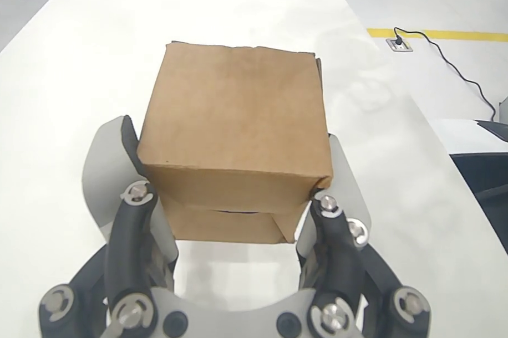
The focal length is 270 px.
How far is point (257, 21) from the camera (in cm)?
46.6
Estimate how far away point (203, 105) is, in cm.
11.3
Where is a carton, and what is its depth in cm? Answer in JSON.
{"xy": [237, 117], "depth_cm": 10.9}
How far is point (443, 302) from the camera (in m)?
0.197
